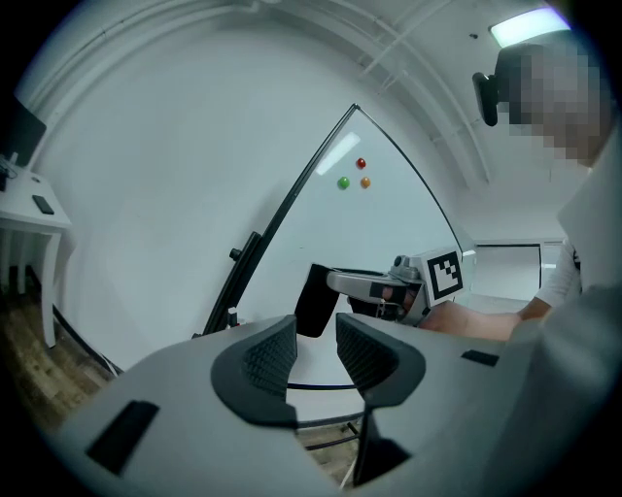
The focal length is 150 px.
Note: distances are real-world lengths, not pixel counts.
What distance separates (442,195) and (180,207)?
2189 mm

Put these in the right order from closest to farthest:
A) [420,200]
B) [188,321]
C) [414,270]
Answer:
[414,270]
[188,321]
[420,200]

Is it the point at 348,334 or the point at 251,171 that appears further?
the point at 251,171

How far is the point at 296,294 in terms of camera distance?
1.021ft

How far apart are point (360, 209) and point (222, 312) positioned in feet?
1.321

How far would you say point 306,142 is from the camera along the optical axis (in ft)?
1.051

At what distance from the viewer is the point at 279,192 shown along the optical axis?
29.7 cm

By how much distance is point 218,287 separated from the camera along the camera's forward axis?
253 millimetres

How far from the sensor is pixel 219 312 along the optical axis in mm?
238

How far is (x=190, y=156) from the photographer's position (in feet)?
0.734

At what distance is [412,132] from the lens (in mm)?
1203

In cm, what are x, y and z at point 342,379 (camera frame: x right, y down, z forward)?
(9.6, 42.2, 36.9)

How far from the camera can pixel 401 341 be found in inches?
2.48

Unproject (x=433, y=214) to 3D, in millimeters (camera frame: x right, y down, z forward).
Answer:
(573, -155, 568)

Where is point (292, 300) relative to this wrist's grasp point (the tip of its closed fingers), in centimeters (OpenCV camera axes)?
(-5.2, 6.3, 19.7)

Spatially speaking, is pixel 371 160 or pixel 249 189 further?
pixel 371 160

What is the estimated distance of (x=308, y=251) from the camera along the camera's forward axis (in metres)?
0.322

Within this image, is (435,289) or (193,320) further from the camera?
(193,320)

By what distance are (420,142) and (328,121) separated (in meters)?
1.729

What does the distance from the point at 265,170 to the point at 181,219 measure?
0.652 feet

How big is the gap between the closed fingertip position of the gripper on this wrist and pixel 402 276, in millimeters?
141

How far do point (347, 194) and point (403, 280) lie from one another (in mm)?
265

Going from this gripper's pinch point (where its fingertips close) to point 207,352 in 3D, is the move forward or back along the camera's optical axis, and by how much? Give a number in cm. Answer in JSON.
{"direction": "back", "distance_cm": 5.9}

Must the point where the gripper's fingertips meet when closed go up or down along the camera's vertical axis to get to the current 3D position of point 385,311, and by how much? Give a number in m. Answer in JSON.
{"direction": "down", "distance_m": 0.038}

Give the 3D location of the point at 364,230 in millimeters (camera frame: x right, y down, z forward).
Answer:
(144, -45, 387)

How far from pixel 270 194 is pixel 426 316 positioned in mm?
335

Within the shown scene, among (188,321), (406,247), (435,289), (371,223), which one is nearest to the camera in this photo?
(435,289)
